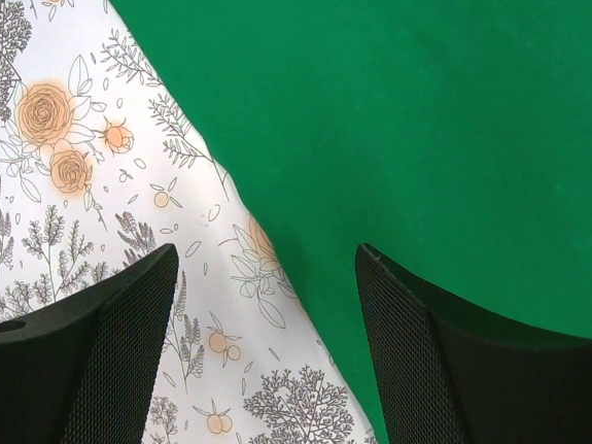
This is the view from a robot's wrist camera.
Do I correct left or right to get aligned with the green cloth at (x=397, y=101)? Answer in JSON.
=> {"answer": "right"}
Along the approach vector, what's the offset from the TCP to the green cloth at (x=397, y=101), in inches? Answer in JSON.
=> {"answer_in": 3.7}
